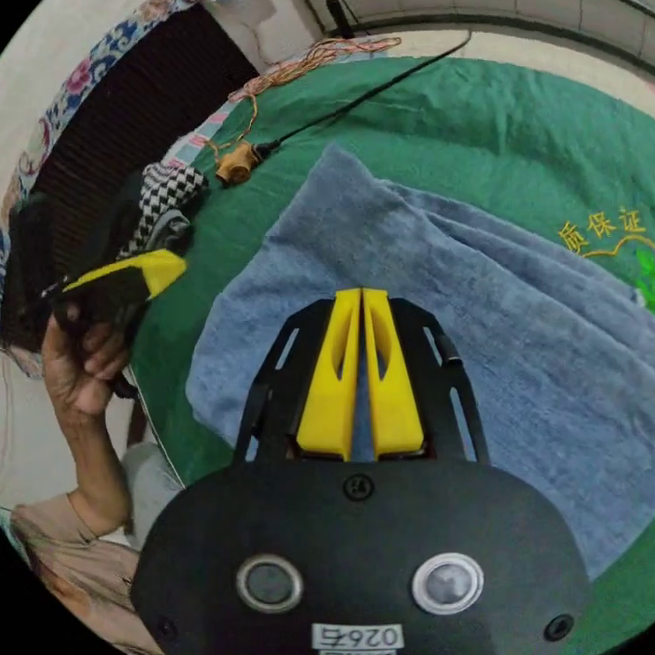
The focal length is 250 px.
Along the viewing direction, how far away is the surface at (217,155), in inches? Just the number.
18.3
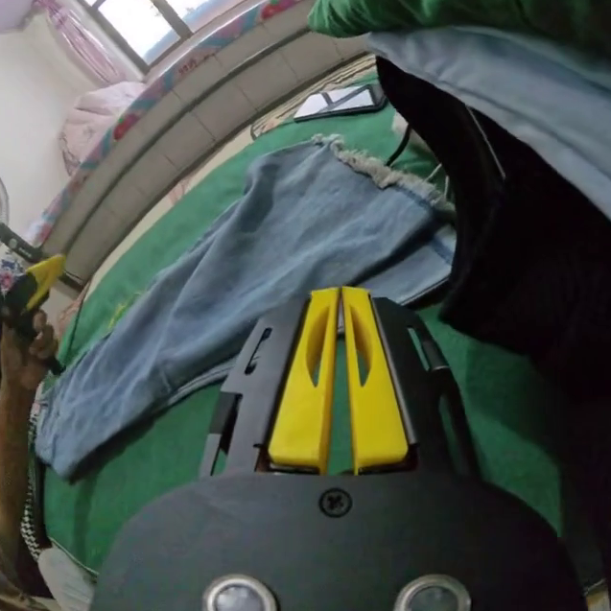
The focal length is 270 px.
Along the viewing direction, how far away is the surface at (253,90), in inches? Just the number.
40.5
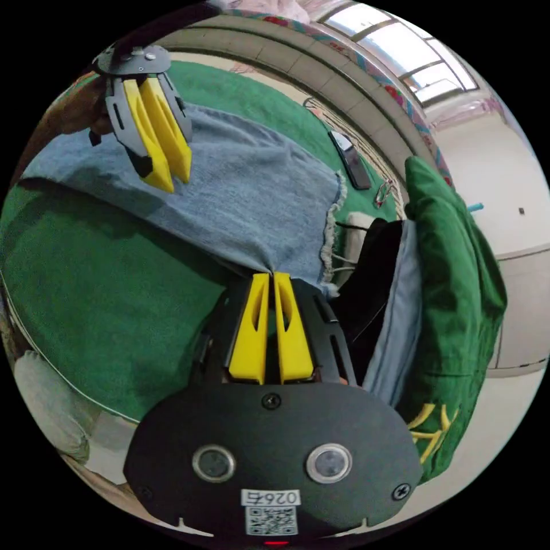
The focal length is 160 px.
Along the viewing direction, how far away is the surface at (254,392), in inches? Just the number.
1.8
